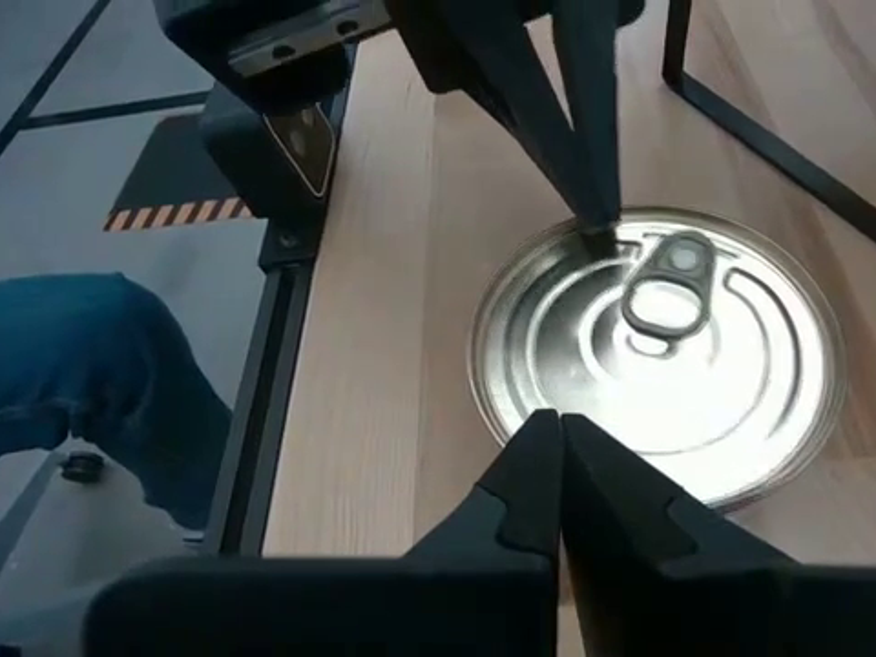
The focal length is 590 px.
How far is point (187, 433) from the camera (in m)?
0.648
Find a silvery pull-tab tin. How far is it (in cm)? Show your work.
Pixel: (670, 338)
Opposite edges: (487, 292), (842, 399)
Size in the image = √((842 − 487)² + (399 − 292)²) = 371 px
Real size ≈ 8.4 cm
Depth = focal length × real size ÷ size in the image = 590 × 8.4 ÷ 371 = 13.4 cm
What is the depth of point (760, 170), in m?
0.221
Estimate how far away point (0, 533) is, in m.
1.016
